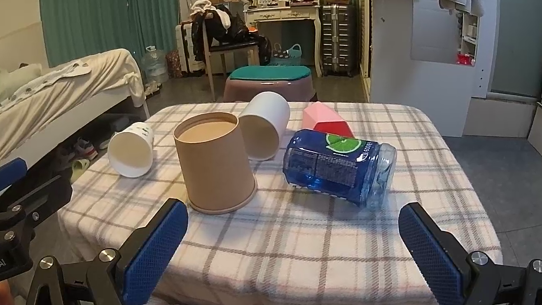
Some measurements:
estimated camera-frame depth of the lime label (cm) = 25.3
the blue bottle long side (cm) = 11.1
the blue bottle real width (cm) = 6.0
